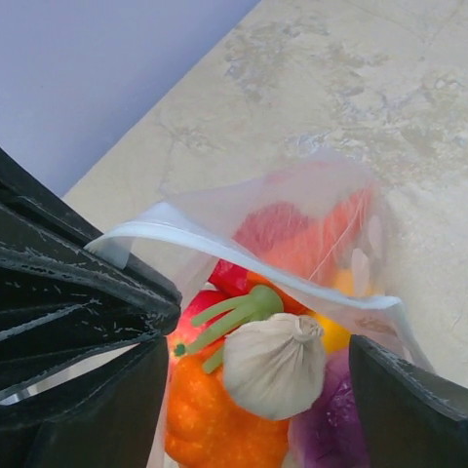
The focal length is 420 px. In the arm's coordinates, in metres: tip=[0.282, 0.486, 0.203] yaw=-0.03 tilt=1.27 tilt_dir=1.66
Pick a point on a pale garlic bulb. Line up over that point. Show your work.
Pale garlic bulb: at (275, 366)
Going straight down, the gripper lands at: (284, 363)
Offset right in the picture: about -0.004 m
Offset up in the picture: about 0.000 m
Picture right, in the arm's axes = (cos(yaw), sin(yaw)) = (cos(-0.03), sin(-0.03)) = (1.000, -0.030)
Picture up, in the arm's axes = (-sin(yaw), cos(yaw)) = (0.030, 1.000)
Move = offset right * picture right + offset up * picture up = -0.004 * (1.000, -0.030) + 0.000 * (0.030, 1.000) = (-0.004, 0.000) m
Goal = tip + move = (0.282, 0.486) + (-0.004, 0.000) = (0.278, 0.486) m
Distance to move = sqrt((-0.004)^2 + 0.000^2) = 0.004 m
Lined up before the move (within 0.02 m)? 0.004 < 0.02, so yes
